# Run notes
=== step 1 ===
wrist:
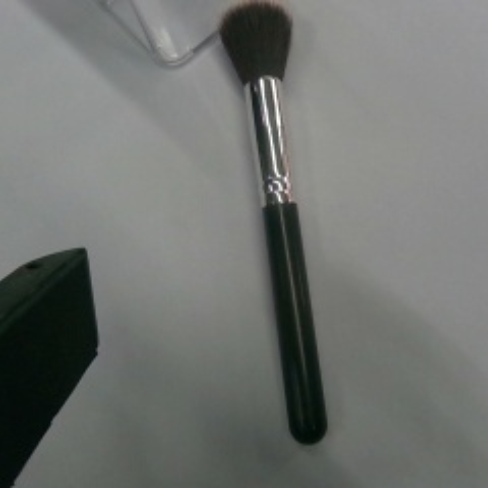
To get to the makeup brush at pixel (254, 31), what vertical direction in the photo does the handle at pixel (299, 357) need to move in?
up

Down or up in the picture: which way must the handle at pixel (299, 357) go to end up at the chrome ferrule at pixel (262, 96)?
up

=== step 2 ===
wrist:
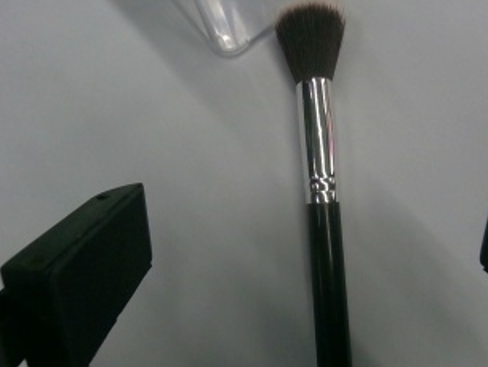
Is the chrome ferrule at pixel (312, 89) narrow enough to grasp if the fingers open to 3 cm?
Yes

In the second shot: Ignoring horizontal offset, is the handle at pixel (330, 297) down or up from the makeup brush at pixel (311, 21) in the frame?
down

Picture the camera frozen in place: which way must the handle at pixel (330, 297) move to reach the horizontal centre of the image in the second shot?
left

